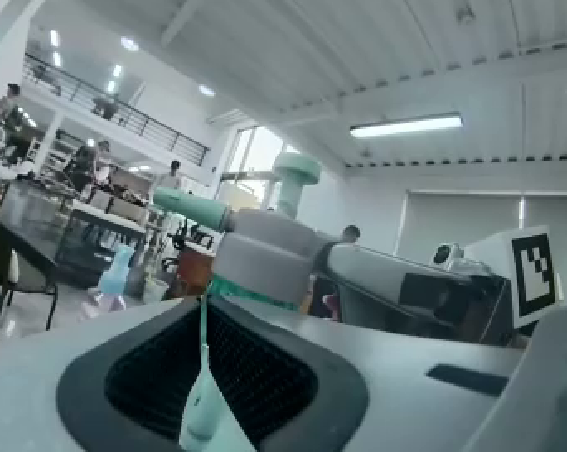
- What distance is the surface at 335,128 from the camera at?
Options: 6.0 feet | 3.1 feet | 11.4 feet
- 11.4 feet
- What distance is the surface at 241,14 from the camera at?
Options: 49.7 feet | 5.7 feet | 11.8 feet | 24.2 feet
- 5.7 feet
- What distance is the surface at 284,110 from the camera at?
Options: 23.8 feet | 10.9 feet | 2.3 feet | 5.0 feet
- 10.9 feet
